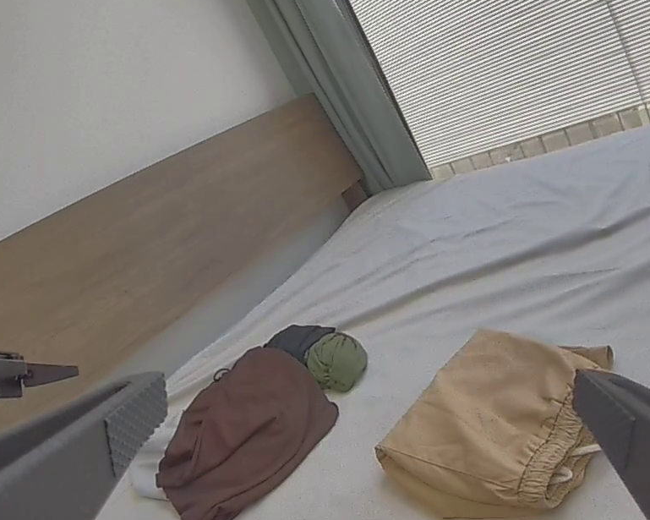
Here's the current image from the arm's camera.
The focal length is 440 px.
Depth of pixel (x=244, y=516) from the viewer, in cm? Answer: Looks like 59.4 centimeters.
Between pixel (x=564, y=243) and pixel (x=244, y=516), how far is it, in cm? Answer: Estimated: 69.1 centimeters.
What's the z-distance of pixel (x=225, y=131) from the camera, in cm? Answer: 135.5 centimeters, roughly.
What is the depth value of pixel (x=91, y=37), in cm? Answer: It's roughly 112.0 centimeters from the lens.
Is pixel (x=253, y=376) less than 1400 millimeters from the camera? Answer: Yep.
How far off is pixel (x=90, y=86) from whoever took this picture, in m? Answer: Close to 1.118 meters.
